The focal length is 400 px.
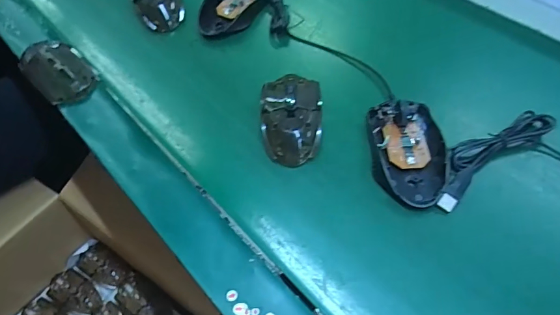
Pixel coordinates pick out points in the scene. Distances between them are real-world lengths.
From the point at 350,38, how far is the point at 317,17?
5.2cm

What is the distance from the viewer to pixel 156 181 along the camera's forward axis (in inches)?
14.96

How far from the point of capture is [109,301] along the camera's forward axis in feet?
2.39

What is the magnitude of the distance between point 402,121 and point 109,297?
62.3 centimetres

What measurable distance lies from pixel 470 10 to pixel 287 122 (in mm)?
300

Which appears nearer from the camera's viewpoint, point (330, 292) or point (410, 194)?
point (410, 194)

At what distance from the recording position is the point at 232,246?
0.34m

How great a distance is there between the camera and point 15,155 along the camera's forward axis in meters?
0.75

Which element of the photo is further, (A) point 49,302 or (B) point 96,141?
(A) point 49,302

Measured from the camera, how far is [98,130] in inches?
16.56

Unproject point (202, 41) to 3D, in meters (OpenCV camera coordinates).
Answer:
(-0.096, -0.145, 0.504)

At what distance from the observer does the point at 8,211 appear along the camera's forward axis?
2.289 feet

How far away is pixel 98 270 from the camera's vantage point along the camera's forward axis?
748 mm

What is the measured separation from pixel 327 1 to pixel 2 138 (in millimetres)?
613

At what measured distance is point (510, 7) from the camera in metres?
0.49

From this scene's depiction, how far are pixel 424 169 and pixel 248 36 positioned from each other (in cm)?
26.9

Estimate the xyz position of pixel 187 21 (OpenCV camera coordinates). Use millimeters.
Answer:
(-116, -171, 508)

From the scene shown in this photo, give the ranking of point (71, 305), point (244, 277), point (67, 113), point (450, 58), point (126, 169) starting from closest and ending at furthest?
point (244, 277), point (126, 169), point (67, 113), point (450, 58), point (71, 305)

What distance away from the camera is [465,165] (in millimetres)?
352

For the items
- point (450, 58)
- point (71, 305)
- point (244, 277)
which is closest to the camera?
point (244, 277)

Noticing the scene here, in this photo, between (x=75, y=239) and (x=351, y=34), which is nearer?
(x=351, y=34)

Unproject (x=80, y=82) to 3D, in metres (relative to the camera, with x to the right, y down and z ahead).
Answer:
(-0.221, -0.083, 0.448)

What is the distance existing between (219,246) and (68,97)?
0.826 ft
